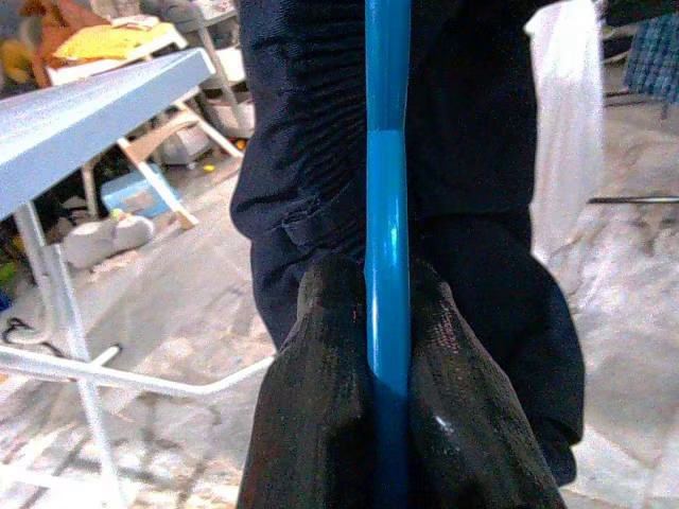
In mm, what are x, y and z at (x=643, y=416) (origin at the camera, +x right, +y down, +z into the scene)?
(547, 302, 795)

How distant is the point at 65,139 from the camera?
0.471m

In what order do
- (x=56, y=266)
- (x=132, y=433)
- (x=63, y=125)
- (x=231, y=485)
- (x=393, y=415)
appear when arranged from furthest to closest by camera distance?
1. (x=132, y=433)
2. (x=231, y=485)
3. (x=56, y=266)
4. (x=63, y=125)
5. (x=393, y=415)

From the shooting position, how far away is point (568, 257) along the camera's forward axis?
1139 millimetres

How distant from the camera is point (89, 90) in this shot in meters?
0.630

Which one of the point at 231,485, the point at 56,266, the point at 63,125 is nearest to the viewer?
the point at 63,125

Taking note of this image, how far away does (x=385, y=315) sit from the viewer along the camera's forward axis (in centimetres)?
6.4

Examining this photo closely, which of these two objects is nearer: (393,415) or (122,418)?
(393,415)

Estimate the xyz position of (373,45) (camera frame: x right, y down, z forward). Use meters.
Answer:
(0.005, -0.036, 0.077)

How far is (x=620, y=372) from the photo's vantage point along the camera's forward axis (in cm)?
86.3

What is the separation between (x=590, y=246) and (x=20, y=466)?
1.520 meters

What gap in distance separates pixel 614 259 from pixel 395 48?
48.04 inches

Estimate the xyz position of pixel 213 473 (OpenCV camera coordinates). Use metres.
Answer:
(-0.270, 0.459, 0.895)

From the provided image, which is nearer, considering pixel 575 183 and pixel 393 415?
pixel 393 415

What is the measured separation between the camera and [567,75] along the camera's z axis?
62.0 centimetres

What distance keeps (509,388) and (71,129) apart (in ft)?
1.807

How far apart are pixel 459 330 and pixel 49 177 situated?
1.671 ft

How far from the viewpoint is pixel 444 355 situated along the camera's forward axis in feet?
0.208

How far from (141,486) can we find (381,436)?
1.064 metres

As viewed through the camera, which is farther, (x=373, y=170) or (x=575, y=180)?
(x=575, y=180)

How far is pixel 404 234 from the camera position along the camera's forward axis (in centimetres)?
7.1

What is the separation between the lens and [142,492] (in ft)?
2.957

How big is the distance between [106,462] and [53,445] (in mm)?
451
